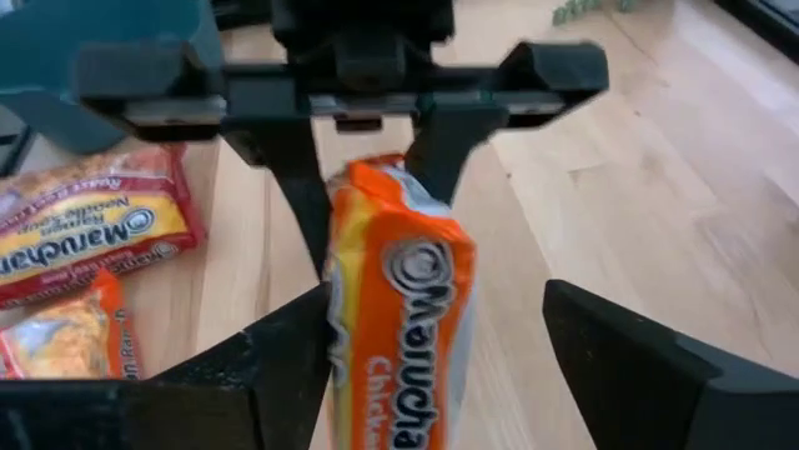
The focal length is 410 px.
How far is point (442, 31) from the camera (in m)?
0.138
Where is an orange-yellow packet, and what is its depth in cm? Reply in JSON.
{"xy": [401, 263], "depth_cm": 8.4}
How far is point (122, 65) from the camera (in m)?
0.118
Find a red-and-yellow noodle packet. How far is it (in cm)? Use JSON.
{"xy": [98, 213], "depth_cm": 27.3}
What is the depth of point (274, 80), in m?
0.132
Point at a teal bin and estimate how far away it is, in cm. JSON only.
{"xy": [45, 30], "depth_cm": 38.5}
